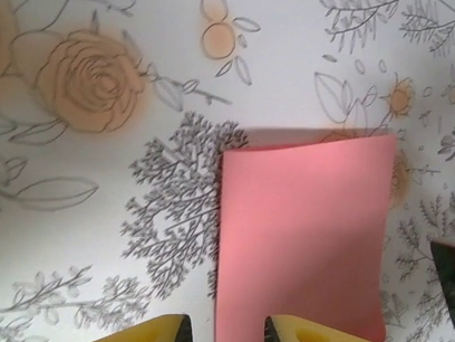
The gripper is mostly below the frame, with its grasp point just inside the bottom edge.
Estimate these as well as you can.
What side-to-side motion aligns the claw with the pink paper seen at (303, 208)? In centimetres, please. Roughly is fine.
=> Right: 3 centimetres.
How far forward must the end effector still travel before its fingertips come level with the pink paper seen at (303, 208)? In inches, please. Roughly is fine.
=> 3 inches.
